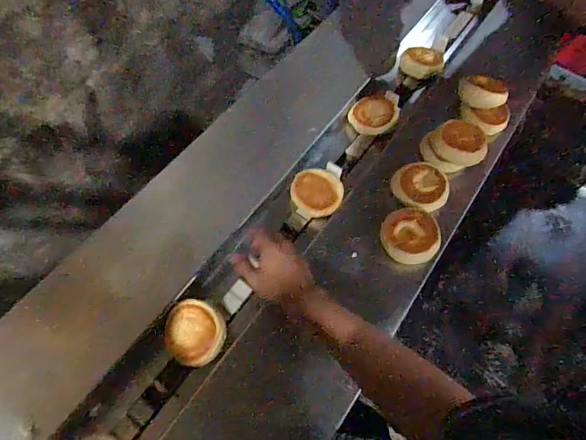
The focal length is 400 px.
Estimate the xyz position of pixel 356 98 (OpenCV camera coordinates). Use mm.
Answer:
(122, -233, 774)

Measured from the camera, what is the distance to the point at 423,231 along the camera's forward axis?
0.58 m

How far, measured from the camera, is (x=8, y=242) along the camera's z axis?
1.12 metres

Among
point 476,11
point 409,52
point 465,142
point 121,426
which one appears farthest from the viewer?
point 476,11

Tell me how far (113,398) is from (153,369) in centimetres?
5.8

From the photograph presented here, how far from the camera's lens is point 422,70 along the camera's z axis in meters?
0.81

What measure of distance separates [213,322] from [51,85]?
82.6cm

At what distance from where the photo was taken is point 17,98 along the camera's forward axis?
3.148 feet

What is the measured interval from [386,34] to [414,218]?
18.28 inches

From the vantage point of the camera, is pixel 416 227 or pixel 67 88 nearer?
pixel 416 227

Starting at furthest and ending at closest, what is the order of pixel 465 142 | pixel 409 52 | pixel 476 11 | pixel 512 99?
pixel 476 11, pixel 409 52, pixel 512 99, pixel 465 142

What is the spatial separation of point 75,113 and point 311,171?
788 millimetres

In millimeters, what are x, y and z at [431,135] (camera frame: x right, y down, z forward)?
(230, -140, 674)

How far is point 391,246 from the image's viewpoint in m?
0.58

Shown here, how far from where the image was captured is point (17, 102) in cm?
96.3

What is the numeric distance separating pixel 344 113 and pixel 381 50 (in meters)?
0.21

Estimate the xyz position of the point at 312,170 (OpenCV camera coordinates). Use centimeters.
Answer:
(3.3, -8.1, 66.7)

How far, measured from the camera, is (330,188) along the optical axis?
2.119 ft

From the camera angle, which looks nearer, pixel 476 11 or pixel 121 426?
pixel 121 426

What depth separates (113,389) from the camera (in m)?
0.52

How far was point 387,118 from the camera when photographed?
748 mm

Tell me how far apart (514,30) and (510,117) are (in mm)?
218

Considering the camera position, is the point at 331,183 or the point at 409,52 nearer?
the point at 331,183
